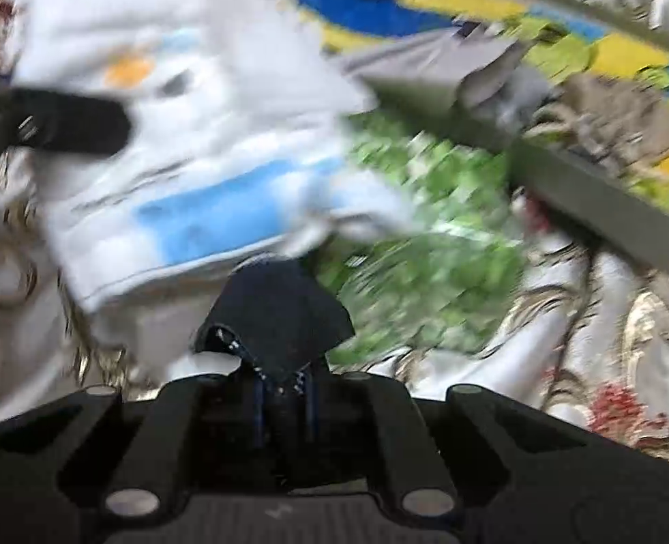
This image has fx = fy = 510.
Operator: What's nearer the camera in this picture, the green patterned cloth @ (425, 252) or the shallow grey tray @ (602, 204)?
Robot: the green patterned cloth
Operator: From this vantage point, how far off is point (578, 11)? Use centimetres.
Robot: 40.5 cm
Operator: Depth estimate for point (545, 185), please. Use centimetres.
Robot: 26.0 cm
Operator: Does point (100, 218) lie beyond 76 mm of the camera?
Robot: yes
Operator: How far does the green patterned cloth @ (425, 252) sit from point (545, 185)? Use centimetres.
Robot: 10.2 cm
